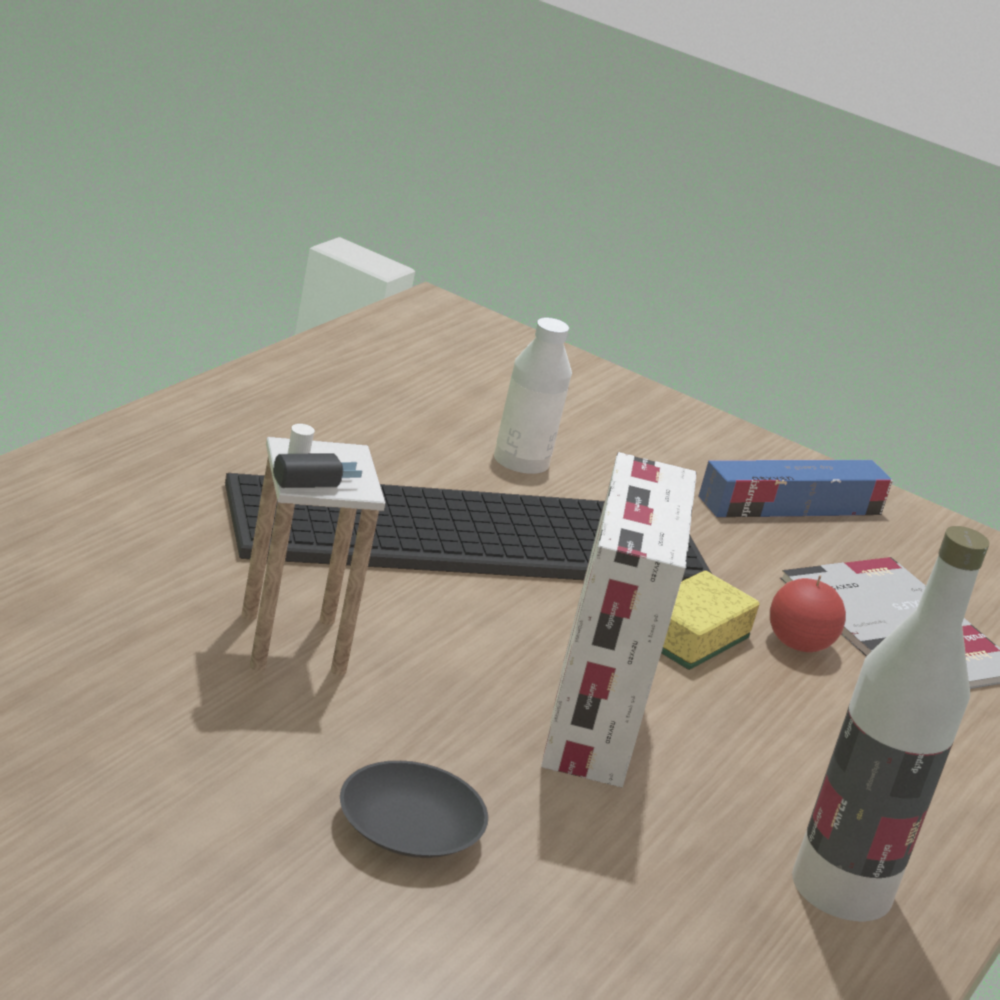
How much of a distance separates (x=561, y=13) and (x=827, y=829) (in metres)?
5.501

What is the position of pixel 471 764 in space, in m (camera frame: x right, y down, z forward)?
(-0.022, 0.200, 1.529)

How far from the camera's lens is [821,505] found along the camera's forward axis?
6.602ft

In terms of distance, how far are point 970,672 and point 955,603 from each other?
0.452 metres

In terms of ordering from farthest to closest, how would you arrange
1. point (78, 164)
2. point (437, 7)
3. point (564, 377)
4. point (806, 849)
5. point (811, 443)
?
1. point (437, 7)
2. point (78, 164)
3. point (811, 443)
4. point (564, 377)
5. point (806, 849)

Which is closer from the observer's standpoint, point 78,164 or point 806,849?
point 806,849

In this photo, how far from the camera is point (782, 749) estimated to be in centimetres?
163.4

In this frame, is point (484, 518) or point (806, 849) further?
point (484, 518)

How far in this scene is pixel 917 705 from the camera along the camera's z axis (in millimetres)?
1369

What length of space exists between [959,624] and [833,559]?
576 mm

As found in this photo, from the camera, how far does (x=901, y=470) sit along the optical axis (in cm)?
401.4

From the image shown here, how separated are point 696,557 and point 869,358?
2.751 meters

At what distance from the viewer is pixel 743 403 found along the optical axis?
414.5 centimetres

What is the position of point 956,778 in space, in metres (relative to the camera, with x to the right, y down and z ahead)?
(0.373, 0.227, 1.648)

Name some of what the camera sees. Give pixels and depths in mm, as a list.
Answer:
- plug (312, 470): 1506 mm
- bottle (535, 401): 1934 mm

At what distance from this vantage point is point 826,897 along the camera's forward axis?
4.766 feet

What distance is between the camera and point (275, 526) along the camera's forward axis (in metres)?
1.522

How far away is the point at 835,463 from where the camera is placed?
2036 millimetres
